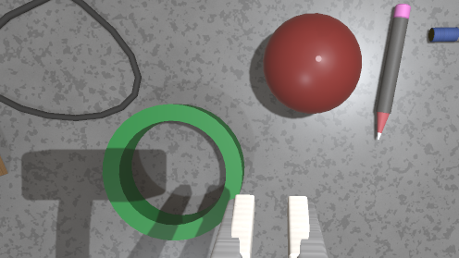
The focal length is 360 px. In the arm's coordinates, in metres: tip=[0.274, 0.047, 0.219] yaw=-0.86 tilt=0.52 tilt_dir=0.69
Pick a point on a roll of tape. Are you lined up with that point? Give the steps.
Roll of tape: pixel (131, 196)
Where the gripper would land: (270, 147)
Offset right in the picture ≈ -0.101 m
Offset up in the picture ≈ -0.037 m
Picture right, in the arm's axes = (cos(yaw), sin(yaw)) = (cos(-0.86), sin(-0.86)) = (0.652, -0.758)
Picture up, in the arm's axes = (-sin(yaw), cos(yaw)) = (0.758, 0.652)
Move = offset right × picture right + offset up × picture up = -0.101 × (0.652, -0.758) + (-0.037) × (0.758, 0.652) = (-0.094, 0.052) m
New position = tip + move = (0.274, 0.047) + (-0.094, 0.052) = (0.180, 0.099) m
Length of the move = √((-0.094)² + 0.052²) = 0.107 m
Lined up (within 0.02 m)? 0.107 ≥ 0.02, so no
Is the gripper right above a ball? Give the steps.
Ball: pixel (312, 63)
Where the gripper would land: (270, 147)
Offset right in the picture ≈ 0.023 m
Offset up in the picture ≈ 0.059 m
Picture right, in the arm's axes = (cos(yaw), sin(yaw)) = (cos(-0.86), sin(-0.86)) = (0.652, -0.758)
Picture up, in the arm's axes = (-sin(yaw), cos(yaw)) = (0.758, 0.652)
Move = offset right × picture right + offset up × picture up = 0.023 × (0.652, -0.758) + 0.059 × (0.758, 0.652) = (0.060, 0.021) m
New position = tip + move = (0.274, 0.047) + (0.060, 0.021) = (0.334, 0.068) m
Length of the move = √(0.060² + 0.021²) = 0.064 m
Lined up (within 0.02 m)? 0.064 ≥ 0.02, so no
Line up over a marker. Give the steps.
Marker: pixel (391, 65)
Where the gripper would land: (270, 147)
Offset right in the picture ≈ 0.089 m
Offset up in the picture ≈ 0.066 m
Picture right, in the arm's axes = (cos(yaw), sin(yaw)) = (cos(-0.86), sin(-0.86)) = (0.652, -0.758)
Picture up, in the arm's axes = (-sin(yaw), cos(yaw)) = (0.758, 0.652)
Move = offset right × picture right + offset up × picture up = 0.089 × (0.652, -0.758) + 0.066 × (0.758, 0.652) = (0.108, -0.024) m
New position = tip + move = (0.274, 0.047) + (0.108, -0.024) = (0.382, 0.023) m
Length of the move = √(0.108² + (-0.024)²) = 0.111 m
Lined up before moving (within 0.02 m)? 0.111 ≥ 0.02, so no
